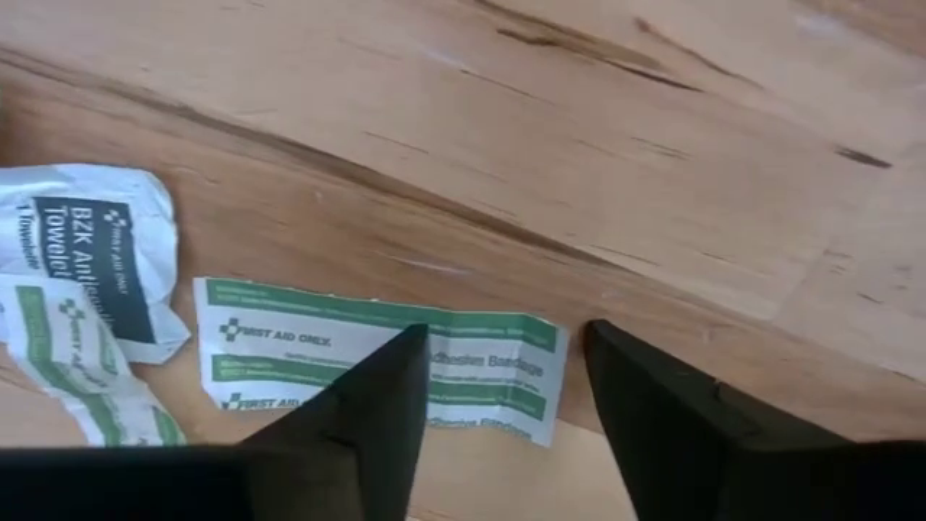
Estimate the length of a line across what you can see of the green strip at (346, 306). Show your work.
True size ≈ 7.0 cm
Endpoints: (208, 287), (556, 336)
Size in the image = √((556 − 208)² + (336 − 287)²) = 351 px
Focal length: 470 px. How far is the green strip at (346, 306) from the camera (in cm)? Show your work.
Depth = focal length × true size ÷ size in the image = 470 × 7.0 ÷ 351 = 9.4 cm
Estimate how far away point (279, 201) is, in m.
0.084
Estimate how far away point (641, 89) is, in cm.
7.3
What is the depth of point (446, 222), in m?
0.084
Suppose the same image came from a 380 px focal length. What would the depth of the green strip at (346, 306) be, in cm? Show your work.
Depth = focal length × true size ÷ size in the image = 380 × 7.0 ÷ 351 = 7.6 cm
